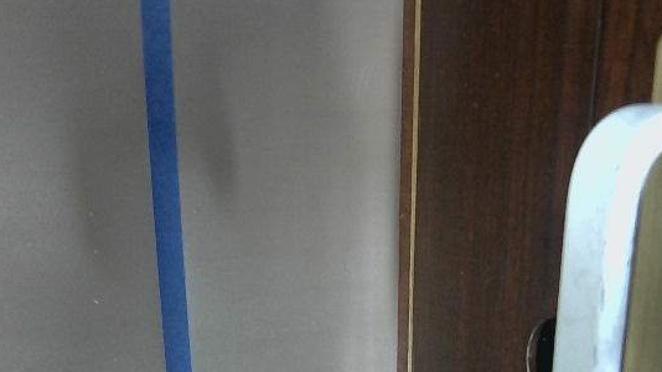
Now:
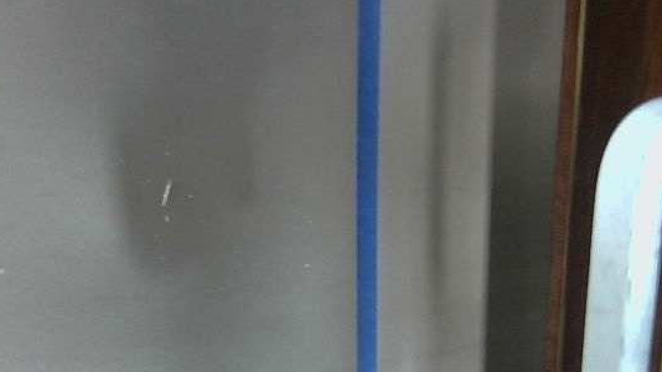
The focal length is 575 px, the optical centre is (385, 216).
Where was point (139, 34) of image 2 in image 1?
out of view
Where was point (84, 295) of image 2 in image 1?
out of view
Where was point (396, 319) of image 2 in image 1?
[215, 352]
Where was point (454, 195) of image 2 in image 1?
[277, 213]
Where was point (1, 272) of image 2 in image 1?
out of view
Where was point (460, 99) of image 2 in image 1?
[277, 107]
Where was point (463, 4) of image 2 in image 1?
[273, 1]
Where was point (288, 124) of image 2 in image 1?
[60, 138]
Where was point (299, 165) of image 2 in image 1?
[78, 185]
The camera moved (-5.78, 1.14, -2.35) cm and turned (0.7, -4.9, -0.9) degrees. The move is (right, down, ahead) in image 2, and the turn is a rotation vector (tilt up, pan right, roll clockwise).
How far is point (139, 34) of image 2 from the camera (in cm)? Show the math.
In image 1: out of view, so can't triangulate
Depth ≈ 21.4 cm
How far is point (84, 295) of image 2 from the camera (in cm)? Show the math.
In image 1: out of view, so can't triangulate
Depth ≈ 22.5 cm
